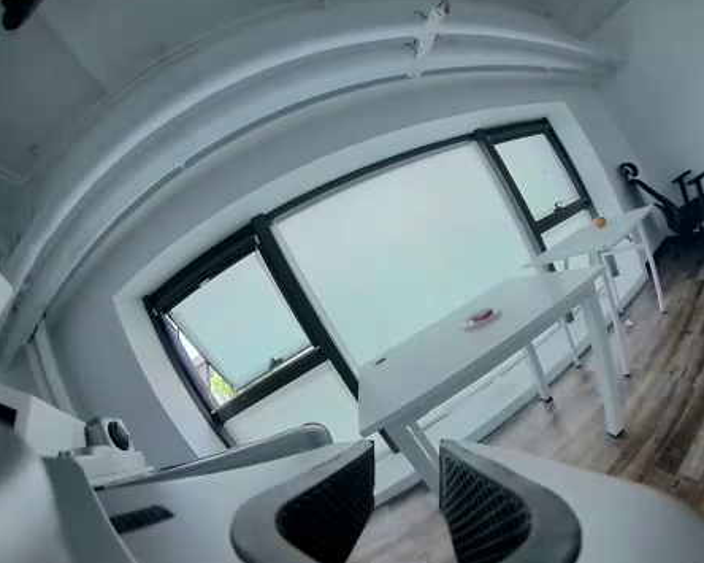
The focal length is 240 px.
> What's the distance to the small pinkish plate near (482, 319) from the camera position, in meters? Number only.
0.71
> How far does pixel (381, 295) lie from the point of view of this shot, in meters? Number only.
1.45
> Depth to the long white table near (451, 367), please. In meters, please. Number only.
0.53
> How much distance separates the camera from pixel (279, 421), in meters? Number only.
1.36
